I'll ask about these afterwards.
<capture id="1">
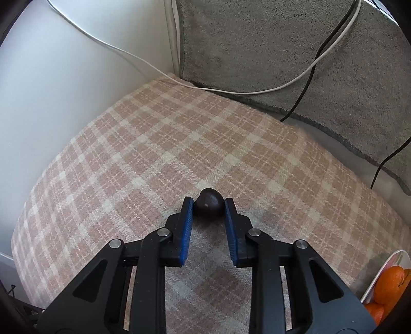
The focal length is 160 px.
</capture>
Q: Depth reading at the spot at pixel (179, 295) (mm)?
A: about 86 mm
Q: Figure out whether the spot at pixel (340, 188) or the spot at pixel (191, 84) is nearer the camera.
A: the spot at pixel (340, 188)
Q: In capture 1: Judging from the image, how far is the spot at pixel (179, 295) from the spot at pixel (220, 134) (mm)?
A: about 161 mm
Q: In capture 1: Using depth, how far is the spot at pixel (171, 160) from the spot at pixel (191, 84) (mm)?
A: about 164 mm
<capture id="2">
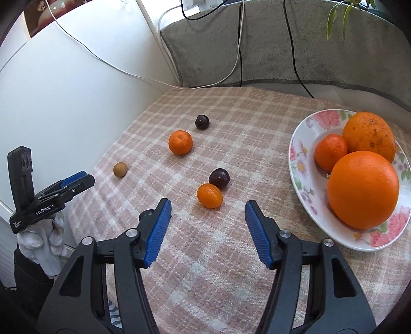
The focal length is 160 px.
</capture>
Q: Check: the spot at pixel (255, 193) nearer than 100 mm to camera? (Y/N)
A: N
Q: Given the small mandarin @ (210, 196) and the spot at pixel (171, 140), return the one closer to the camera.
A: the small mandarin @ (210, 196)
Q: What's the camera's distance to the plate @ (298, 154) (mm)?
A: about 143 mm
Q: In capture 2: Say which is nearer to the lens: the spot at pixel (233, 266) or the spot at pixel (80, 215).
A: the spot at pixel (233, 266)
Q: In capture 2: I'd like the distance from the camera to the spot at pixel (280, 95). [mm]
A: about 264 mm
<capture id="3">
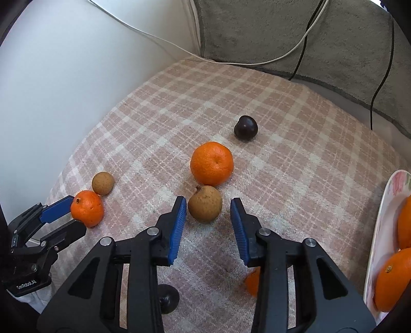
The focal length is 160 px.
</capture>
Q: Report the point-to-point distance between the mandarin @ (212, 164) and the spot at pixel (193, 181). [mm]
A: about 33 mm
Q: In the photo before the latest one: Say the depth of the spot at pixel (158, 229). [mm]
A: about 83 mm
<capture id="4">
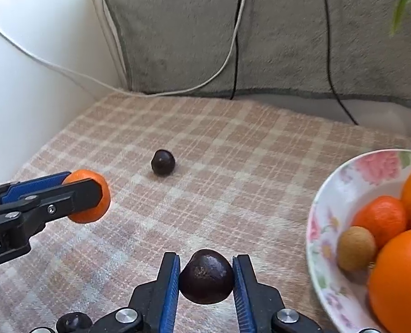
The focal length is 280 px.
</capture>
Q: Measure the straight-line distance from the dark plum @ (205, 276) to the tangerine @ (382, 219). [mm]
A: about 114 mm
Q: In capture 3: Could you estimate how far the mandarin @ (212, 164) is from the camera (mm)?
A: about 123 mm
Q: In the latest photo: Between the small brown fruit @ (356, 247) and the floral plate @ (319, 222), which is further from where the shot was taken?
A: the floral plate
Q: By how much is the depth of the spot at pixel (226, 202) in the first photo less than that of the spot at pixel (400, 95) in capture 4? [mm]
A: 141 mm
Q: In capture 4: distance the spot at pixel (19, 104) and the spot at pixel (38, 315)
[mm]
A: about 299 mm
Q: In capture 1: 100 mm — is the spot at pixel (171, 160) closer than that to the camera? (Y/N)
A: N
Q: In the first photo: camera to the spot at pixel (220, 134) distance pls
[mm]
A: about 172 mm
